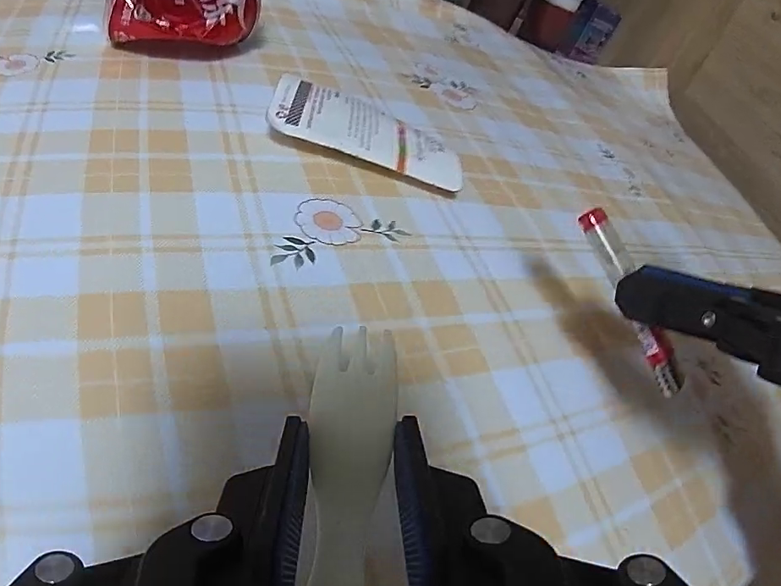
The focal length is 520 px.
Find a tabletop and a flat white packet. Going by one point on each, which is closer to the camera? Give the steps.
Tabletop: at (12, 258), depth ≈ 16.7 cm
Flat white packet: at (364, 131), depth ≈ 27.0 cm
Depths: 16.7 < 27.0
Closer: tabletop
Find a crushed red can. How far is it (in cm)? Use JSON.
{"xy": [184, 6], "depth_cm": 28.3}
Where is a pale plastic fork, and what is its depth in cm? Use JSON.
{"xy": [342, 470], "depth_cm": 12.3}
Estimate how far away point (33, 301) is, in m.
0.160
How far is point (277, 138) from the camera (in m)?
0.266
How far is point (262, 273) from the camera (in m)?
0.203
